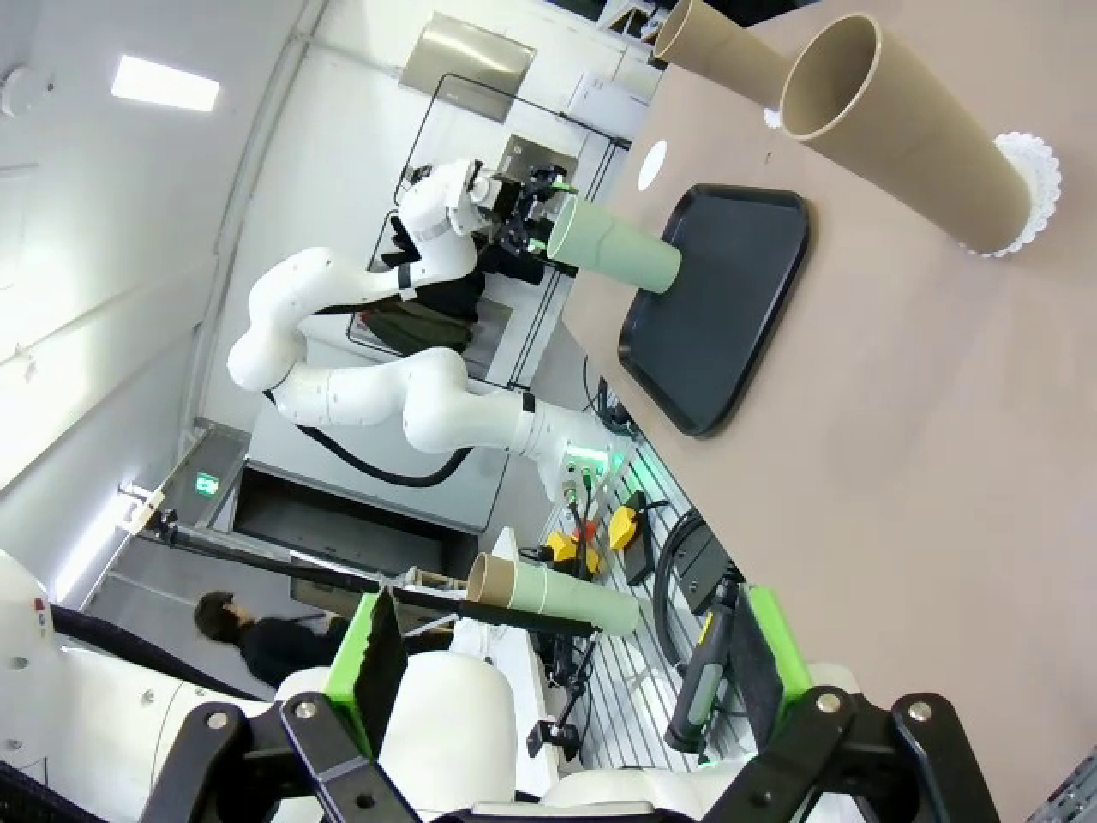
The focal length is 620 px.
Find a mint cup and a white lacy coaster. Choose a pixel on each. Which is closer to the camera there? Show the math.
Mint cup: pixel (588, 239), depth ~ 72.4 cm
White lacy coaster: pixel (1031, 155), depth ~ 28.9 cm
Depths: 28.9 < 72.4
Answer: white lacy coaster
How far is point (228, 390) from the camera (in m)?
4.47
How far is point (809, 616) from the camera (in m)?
0.40
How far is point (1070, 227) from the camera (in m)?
0.26
